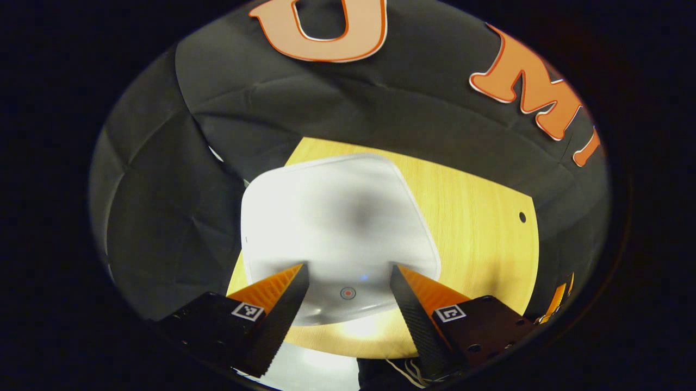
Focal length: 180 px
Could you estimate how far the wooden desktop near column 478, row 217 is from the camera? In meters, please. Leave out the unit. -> 0.511
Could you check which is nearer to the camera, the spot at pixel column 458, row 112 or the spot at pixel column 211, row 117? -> spot at pixel column 458, row 112
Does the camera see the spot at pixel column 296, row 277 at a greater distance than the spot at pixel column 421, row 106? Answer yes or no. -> no
